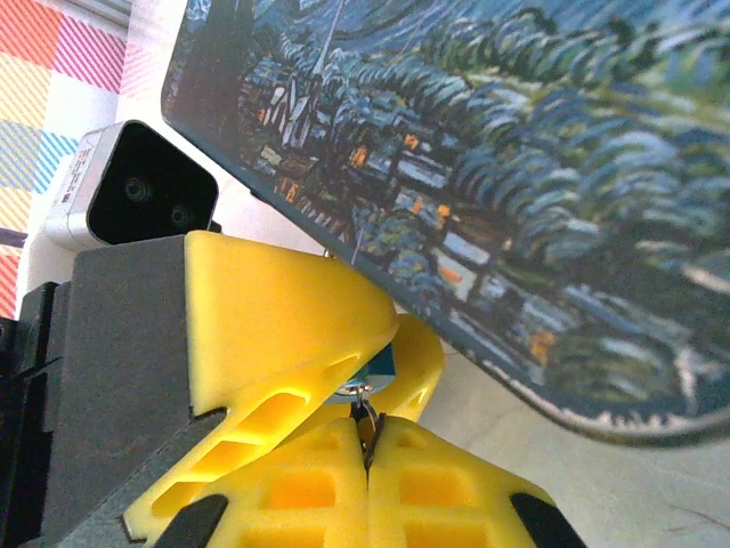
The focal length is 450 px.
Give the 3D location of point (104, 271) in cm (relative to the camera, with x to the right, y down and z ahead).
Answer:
(-4.9, -0.1, 8.5)

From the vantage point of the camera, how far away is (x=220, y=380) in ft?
0.214

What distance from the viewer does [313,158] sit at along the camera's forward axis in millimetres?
83

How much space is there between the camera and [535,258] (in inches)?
1.85

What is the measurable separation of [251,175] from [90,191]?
2.41 inches

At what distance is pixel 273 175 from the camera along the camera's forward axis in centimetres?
9.4

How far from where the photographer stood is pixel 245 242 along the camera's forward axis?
0.080m

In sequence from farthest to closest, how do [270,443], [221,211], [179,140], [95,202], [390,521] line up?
[179,140], [221,211], [95,202], [270,443], [390,521]

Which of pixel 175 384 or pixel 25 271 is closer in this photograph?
pixel 175 384

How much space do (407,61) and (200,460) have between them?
0.234 ft

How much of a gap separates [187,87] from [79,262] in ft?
0.248

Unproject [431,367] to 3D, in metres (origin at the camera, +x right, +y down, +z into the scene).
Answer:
(0.017, 0.022, 0.106)

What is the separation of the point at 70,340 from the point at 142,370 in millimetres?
21

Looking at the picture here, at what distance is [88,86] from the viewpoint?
64.0 centimetres

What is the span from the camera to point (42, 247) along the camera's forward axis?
132 millimetres

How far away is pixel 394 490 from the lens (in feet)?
0.214

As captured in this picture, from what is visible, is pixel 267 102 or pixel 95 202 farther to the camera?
pixel 95 202
